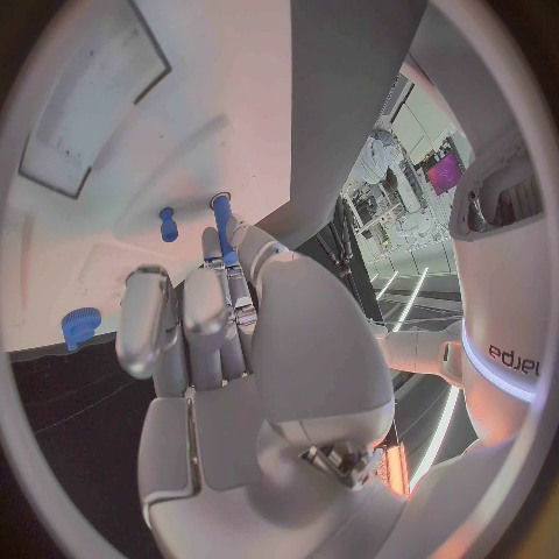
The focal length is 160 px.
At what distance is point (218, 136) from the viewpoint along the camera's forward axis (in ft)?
0.281

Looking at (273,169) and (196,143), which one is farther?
(273,169)

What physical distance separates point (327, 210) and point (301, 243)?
8.13 inches

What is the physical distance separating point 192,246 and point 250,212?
8.3cm

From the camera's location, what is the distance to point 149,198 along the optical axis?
0.281 ft

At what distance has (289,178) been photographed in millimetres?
185

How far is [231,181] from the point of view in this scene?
12.9cm

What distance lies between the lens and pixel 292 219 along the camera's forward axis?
0.328 metres

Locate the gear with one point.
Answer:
(78, 327)

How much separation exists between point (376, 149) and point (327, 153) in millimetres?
1975

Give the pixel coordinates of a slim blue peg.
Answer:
(220,228)

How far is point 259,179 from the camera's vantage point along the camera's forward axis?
0.502ft

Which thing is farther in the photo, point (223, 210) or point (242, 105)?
point (223, 210)

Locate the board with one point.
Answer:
[140,163]

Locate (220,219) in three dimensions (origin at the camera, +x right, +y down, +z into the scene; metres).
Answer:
(-0.046, -0.041, 0.126)

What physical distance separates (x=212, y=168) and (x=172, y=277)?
0.520 ft

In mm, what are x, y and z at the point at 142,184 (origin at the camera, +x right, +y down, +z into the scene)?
(-85, -49, 74)

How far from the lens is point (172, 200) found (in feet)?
0.335

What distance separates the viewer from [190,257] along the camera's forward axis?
195 millimetres

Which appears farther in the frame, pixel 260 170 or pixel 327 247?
pixel 327 247
